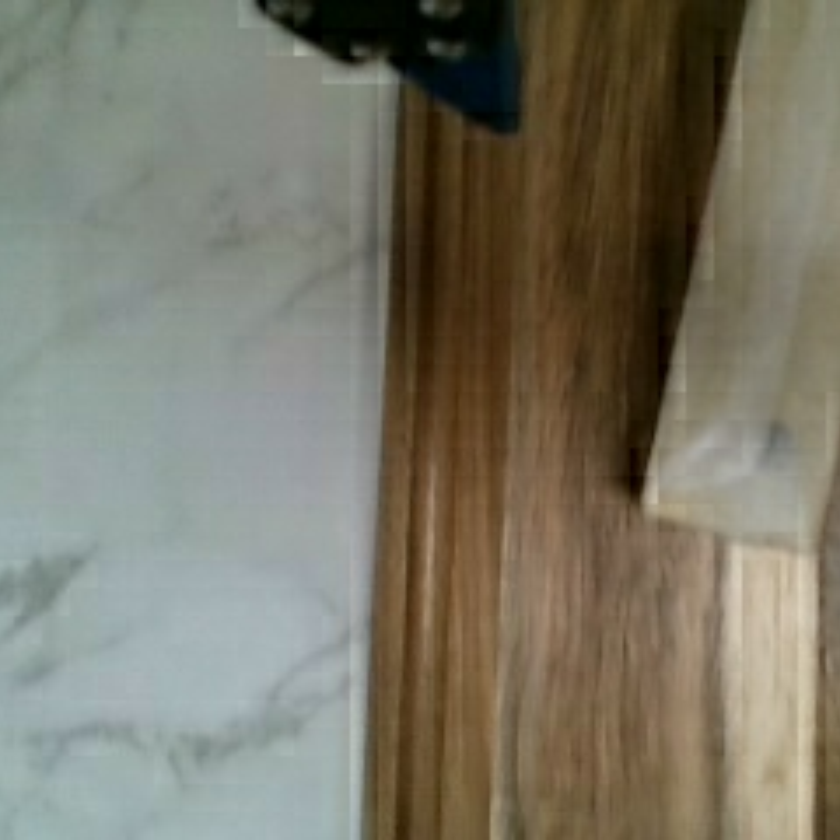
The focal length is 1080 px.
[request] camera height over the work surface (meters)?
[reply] 0.23 m
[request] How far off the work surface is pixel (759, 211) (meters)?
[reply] 0.05 m
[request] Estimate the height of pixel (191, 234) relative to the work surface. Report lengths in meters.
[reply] 0.00 m
